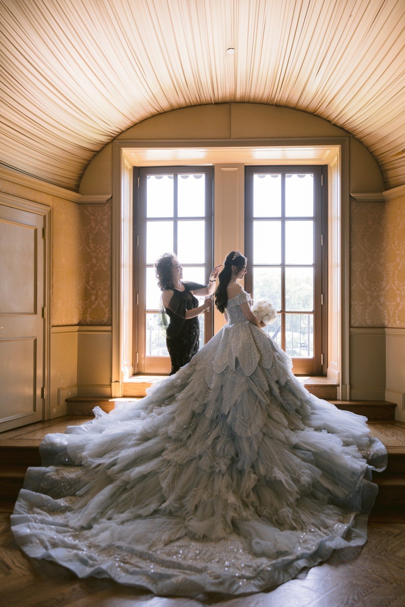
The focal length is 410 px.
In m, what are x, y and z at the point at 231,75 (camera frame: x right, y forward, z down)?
(0.27, 3.84, -2.12)

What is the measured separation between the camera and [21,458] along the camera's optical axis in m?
3.29

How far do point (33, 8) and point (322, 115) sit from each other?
112 inches

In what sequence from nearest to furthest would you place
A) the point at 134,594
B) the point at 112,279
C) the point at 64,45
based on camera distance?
1. the point at 134,594
2. the point at 64,45
3. the point at 112,279

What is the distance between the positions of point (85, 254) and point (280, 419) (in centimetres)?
284

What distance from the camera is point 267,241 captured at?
189 inches

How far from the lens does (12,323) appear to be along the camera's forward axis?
12.5 ft

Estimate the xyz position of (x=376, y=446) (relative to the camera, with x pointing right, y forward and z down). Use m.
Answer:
(1.26, 2.97, 1.03)

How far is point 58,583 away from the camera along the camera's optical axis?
2037 mm

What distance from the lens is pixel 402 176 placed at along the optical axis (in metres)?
4.07

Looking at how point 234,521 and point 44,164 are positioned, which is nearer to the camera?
point 234,521

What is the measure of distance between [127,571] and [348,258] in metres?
3.44

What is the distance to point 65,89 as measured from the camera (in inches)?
139

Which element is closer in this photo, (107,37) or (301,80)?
(107,37)

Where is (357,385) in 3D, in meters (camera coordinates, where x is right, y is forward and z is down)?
(1.62, 4.29, 0.86)

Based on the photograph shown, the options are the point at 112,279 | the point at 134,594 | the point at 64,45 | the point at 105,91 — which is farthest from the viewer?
the point at 112,279

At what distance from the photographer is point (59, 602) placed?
1911mm

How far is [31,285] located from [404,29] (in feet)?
12.1

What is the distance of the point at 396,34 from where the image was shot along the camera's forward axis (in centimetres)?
293

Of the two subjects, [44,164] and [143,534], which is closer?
[143,534]

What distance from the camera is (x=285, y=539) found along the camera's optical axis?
216 cm

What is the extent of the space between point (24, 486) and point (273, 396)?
180 cm

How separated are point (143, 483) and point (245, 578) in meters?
0.82
